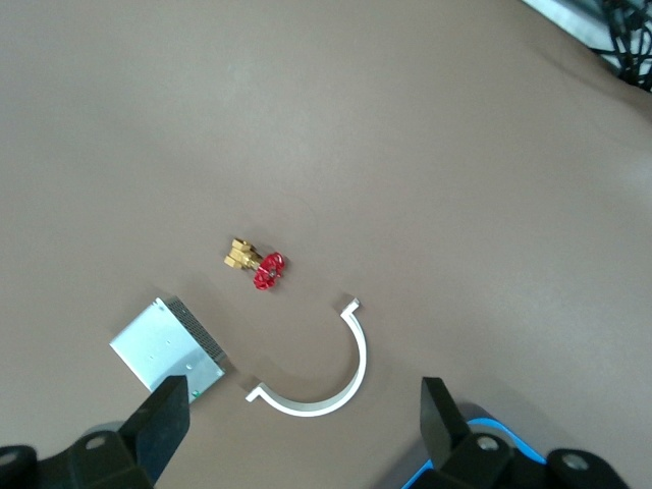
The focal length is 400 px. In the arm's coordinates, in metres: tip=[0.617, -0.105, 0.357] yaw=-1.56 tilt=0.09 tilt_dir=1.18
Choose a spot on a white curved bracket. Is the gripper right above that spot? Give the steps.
White curved bracket: at (307, 410)
Where the gripper would land: (344, 281)
Gap right in the image ≈ -0.052 m
Gap up in the image ≈ -0.168 m
Image right, in the arm's axes = (cos(yaw), sin(yaw)) = (cos(-1.56), sin(-1.56)) = (0.011, -1.000)
Image up, in the arm's axes = (-sin(yaw), cos(yaw)) = (1.000, 0.011)
Move = gap right × image right + gap up × image up = -0.052 × (0.011, -1.000) + (-0.168) × (1.000, 0.011) = (-0.169, 0.050) m
New position = tip + move = (0.617, -0.105) + (-0.169, 0.050) = (0.448, -0.055) m
Distance to move = √((-0.169)² + 0.050²) = 0.176 m
Lined up (within 0.02 m)? 0.176 ≥ 0.02, so no
